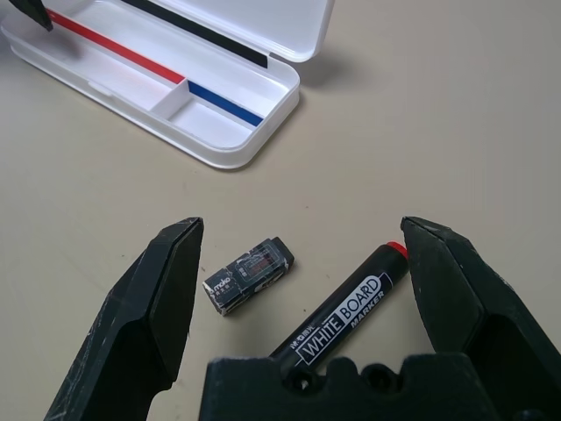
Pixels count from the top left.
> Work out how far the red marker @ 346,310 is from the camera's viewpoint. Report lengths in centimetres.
about 15.3 cm
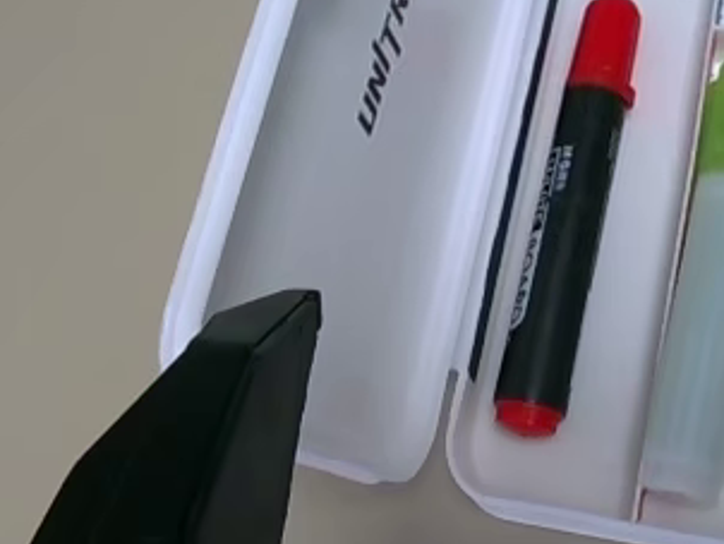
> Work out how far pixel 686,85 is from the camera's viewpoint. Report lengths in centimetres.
about 25.0 cm
